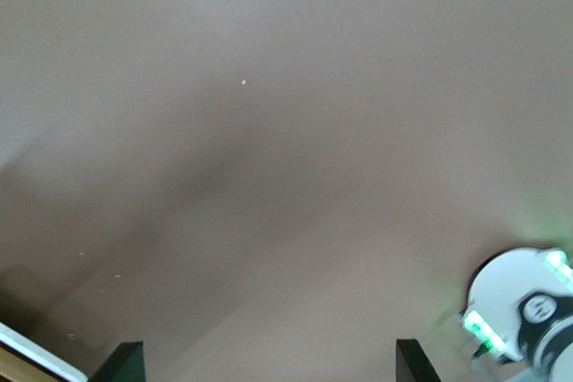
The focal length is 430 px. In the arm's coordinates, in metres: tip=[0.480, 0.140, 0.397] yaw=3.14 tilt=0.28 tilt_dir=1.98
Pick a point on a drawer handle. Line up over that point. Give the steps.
Drawer handle: at (9, 338)
Spot straight below the gripper: (249, 122)
Gap right in the picture ≈ -0.256 m
Gap up in the picture ≈ -0.178 m
Picture right, in the arm's axes = (cos(yaw), sin(yaw)) = (cos(3.14), sin(3.14)) = (-1.000, 0.002)
Picture up, in the arm's axes = (-sin(yaw), cos(yaw)) = (-0.002, -1.000)
Move = gap right × picture right + gap up × picture up = -0.256 × (-1.000, 0.002) + (-0.178) × (-0.002, -1.000) = (0.256, 0.177) m
Goal = tip + move = (0.480, 0.140) + (0.256, 0.177) = (0.736, 0.317) m
Length of the move = √(0.256² + 0.177²) = 0.311 m
Lined up to begin with (within 0.02 m)? 0.311 ≥ 0.02, so no
